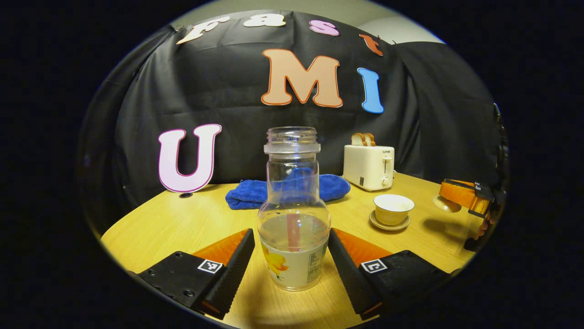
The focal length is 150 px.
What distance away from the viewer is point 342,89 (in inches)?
21.45

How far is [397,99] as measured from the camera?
0.606 m

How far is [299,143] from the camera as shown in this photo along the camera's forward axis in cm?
9.2

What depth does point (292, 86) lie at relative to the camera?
1.602ft

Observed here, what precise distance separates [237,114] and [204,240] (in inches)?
18.77

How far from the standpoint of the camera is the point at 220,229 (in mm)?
240

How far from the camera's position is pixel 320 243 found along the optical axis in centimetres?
9.5

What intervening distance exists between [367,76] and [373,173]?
60.9cm

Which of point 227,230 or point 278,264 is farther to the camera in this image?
point 227,230

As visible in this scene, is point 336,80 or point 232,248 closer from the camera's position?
point 232,248

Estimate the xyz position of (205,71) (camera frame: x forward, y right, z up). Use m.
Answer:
(0.399, -0.350, 0.451)

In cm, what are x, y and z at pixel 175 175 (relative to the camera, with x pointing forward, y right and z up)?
(42.2, -43.2, -3.0)

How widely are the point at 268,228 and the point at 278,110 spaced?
51.5cm

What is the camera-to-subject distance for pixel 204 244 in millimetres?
183

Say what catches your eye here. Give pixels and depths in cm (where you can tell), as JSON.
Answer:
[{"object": "white toaster", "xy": [368, 161], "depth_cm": 40.1}, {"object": "folded blue towel", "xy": [248, 194], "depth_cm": 34.9}, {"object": "clear water bottle", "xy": [292, 214]}, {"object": "teacup", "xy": [393, 209], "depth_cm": 20.4}, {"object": "wooden table", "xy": [182, 224], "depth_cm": 23.5}]

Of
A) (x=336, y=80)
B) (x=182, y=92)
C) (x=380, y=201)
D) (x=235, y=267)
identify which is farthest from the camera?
(x=336, y=80)

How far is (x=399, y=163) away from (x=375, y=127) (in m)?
0.295

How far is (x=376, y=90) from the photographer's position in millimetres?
575
